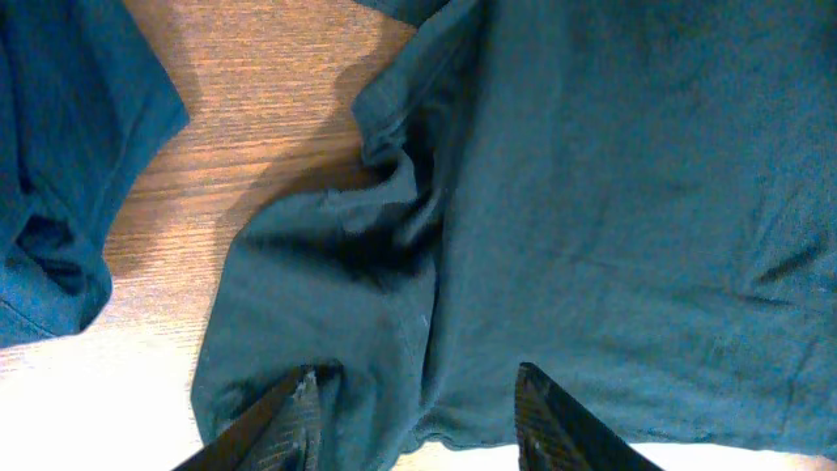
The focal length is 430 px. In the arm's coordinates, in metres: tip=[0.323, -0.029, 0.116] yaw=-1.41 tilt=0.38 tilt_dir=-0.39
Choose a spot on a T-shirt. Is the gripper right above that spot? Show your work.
T-shirt: at (589, 236)
Where the gripper would land: (369, 273)
Error right in the image ≈ 0.124 m
Error up in the image ≈ 0.014 m
Image right, in the arm's axes = (cos(yaw), sin(yaw)) = (cos(-1.41), sin(-1.41)) = (0.160, -0.987)
Image up, in the arm's axes = (-sin(yaw), cos(yaw)) = (0.987, 0.160)
Move = error right × image right + error up × image up = 0.124 × (0.160, -0.987) + 0.014 × (0.987, 0.160) = (0.034, -0.120) m
New position = tip + move = (0.323, -0.029) + (0.034, -0.120) = (0.357, -0.149) m
Distance to move = √(0.034² + (-0.120)²) = 0.125 m
Lined up (within 0.02 m)? 0.125 ≥ 0.02, so no
